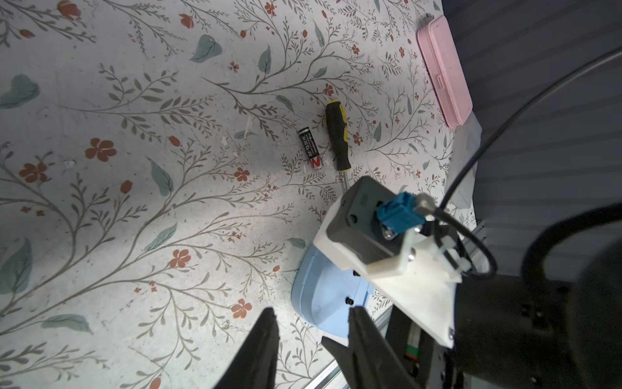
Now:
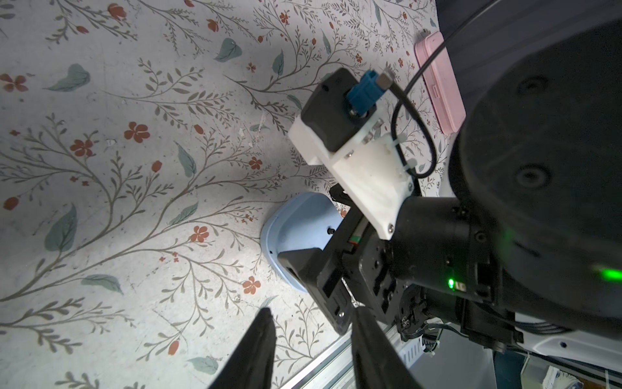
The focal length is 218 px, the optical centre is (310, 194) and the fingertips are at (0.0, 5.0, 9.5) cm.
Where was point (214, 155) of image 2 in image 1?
[194, 169]
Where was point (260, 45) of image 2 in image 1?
[243, 41]
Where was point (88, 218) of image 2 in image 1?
[46, 252]
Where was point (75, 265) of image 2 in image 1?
[33, 307]
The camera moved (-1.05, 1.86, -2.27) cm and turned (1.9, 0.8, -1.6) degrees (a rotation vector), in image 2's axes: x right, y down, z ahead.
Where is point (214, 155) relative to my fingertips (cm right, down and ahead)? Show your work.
In image 1: (194, 169)
Lens distortion: small
Without the rotation = (194, 169) rotated by (-1.9, -0.8, 1.6) degrees = (191, 173)
Disparity in x = 191 − 214 = -23 px
Pixels from centre = 191 − 310 = -119 px
Depth = (focal length × move right − pixels from centre × move ahead) ÷ disparity = (218 × (-1.05) − (-119) × (-2.27)) ÷ (-23) = (-228.9 − 270.13) ÷ (-23) = -499.03 ÷ (-23) = 21.7 cm
Right of the camera ≈ -9.5 cm
Down from the camera ≈ -3.6 cm
Offset = (right, down, depth) − fingertips = (-9.5, -3.6, 21.7) − (0.0, 5.0, 9.5) = (-9.5, -8.6, 12.2) cm
If I closed now, would that point be between the fingertips? no
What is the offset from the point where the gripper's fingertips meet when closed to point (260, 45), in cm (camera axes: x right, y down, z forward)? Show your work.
In image 1: (243, 41)
Lens distortion: small
Without the rotation = (243, 41) rotated by (-1.9, -0.8, 1.6) degrees = (245, 49)
Disparity in x = 245 − 260 = -15 px
Pixels from centre = 245 − 310 = -65 px
Depth = (focal length × move right − pixels from centre × move ahead) ÷ disparity = (218 × (-1.05) − (-65) × (-2.27)) ÷ (-15) = (-228.9 − 147.55) ÷ (-15) = -376.45 ÷ (-15) = 25.1 cm
Right of the camera ≈ -5.7 cm
Down from the camera ≈ -16.1 cm
Offset = (right, down, depth) − fingertips = (-5.7, -16.1, 25.1) − (0.0, 5.0, 9.5) = (-5.7, -21.1, 15.6) cm
If I closed now, would that point be between the fingertips? no
